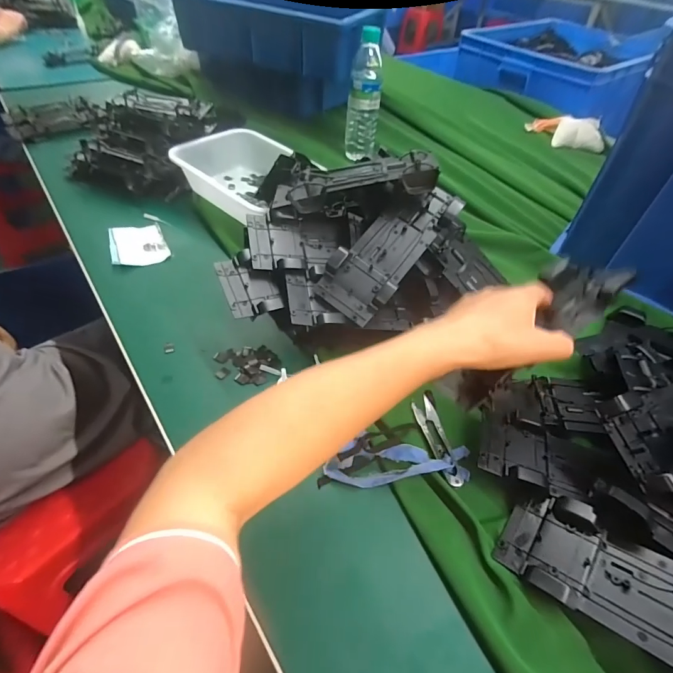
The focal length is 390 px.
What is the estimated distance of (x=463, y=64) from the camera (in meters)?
1.242

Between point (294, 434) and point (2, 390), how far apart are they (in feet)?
1.704

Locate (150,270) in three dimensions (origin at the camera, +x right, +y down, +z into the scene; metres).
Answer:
(-0.271, -0.095, 0.562)

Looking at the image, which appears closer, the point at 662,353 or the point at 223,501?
the point at 223,501

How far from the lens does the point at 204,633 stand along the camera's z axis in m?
0.166

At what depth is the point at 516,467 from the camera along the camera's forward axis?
35.5 centimetres

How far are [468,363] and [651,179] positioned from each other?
15.80 inches

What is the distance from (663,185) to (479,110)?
0.759 metres

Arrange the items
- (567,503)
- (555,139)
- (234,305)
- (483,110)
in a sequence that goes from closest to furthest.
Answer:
(567,503) → (234,305) → (555,139) → (483,110)

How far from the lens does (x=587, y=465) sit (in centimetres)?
37.9

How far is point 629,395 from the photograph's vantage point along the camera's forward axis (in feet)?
1.101

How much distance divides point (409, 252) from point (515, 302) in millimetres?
166

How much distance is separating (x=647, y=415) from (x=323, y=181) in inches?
16.30

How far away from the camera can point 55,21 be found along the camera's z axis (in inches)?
56.41

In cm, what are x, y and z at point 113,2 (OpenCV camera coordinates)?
(-82.8, -124.2, 143.7)

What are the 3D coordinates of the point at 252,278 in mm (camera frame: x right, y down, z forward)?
(-95, -66, 438)

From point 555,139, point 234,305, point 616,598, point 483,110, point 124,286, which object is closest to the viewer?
point 616,598

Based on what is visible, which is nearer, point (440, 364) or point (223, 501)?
point (223, 501)

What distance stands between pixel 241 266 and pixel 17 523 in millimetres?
528

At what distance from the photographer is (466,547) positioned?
0.330 m

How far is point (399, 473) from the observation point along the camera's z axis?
14.38 inches

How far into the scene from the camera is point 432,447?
0.392 meters

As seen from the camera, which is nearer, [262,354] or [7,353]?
[262,354]
